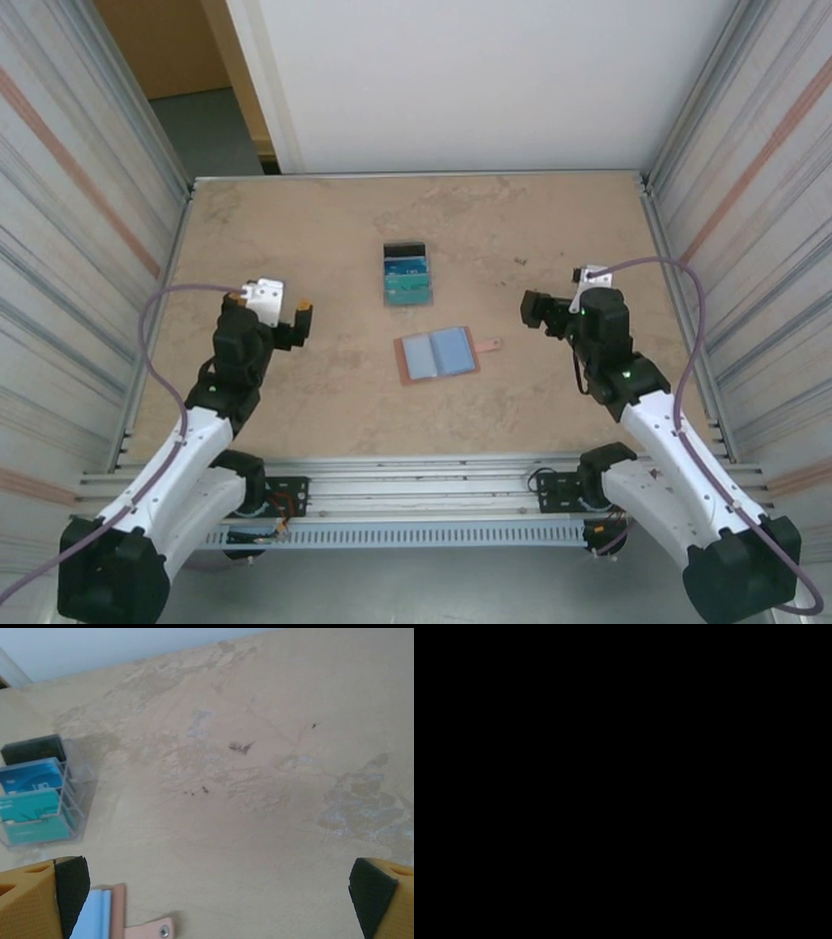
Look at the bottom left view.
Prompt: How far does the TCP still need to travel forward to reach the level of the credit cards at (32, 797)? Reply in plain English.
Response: Along the tool axis, the credit cards at (32, 797) sits beyond the tool tip by 20.2cm.

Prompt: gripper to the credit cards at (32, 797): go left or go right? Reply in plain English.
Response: Relative to my fingers, the credit cards at (32, 797) is on my left.

